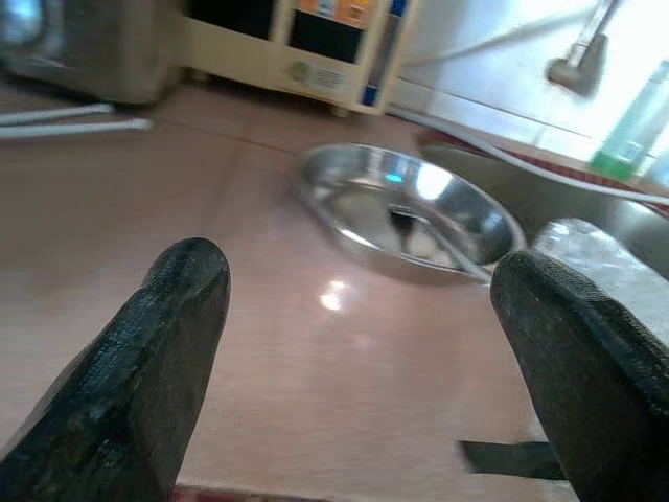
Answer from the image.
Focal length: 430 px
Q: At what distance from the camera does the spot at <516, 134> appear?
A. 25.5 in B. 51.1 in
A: A
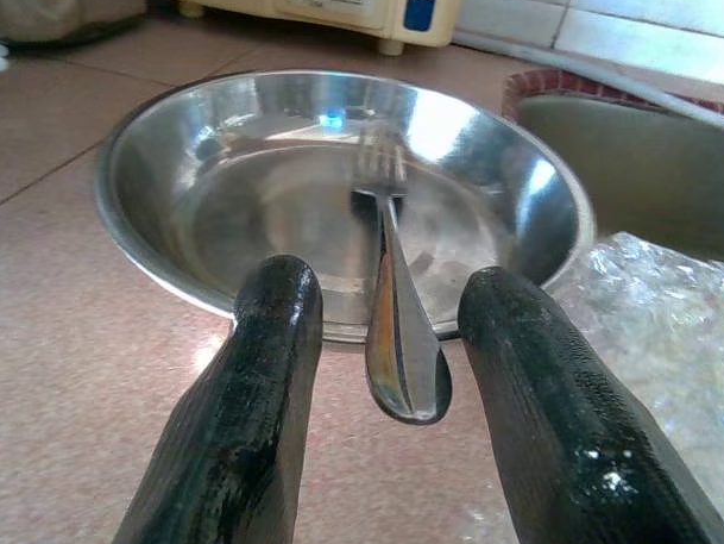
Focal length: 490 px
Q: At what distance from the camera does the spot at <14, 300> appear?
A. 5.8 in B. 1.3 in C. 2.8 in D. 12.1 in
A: A
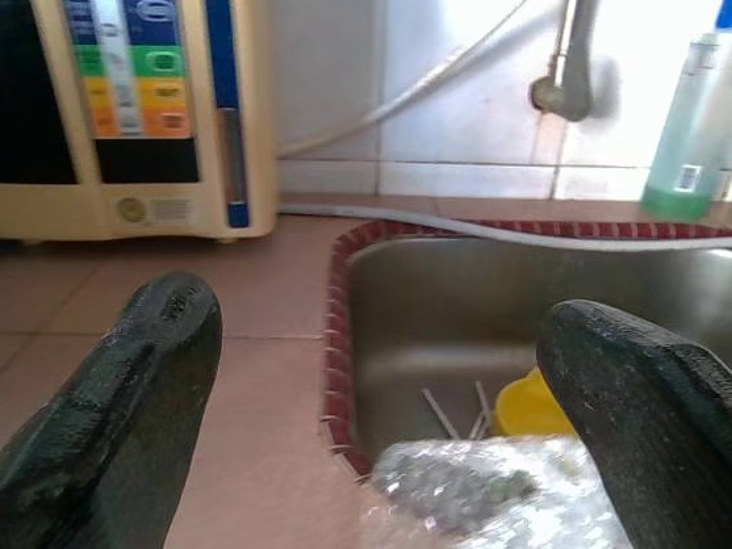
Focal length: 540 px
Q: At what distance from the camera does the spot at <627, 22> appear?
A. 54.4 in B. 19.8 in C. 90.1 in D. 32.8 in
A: B
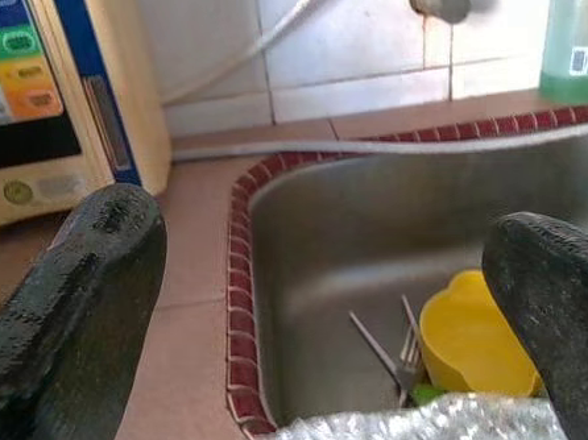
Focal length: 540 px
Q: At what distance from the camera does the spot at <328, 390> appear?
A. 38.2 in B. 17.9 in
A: B
